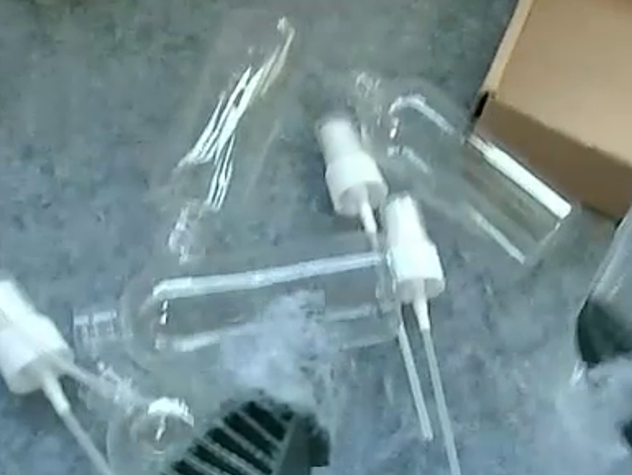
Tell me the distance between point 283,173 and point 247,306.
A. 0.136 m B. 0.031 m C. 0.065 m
C.

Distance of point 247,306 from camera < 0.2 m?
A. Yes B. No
B.

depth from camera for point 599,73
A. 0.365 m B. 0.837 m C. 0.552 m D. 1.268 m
A.

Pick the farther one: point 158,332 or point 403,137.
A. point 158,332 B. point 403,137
B.

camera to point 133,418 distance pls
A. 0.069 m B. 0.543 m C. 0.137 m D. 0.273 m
D.

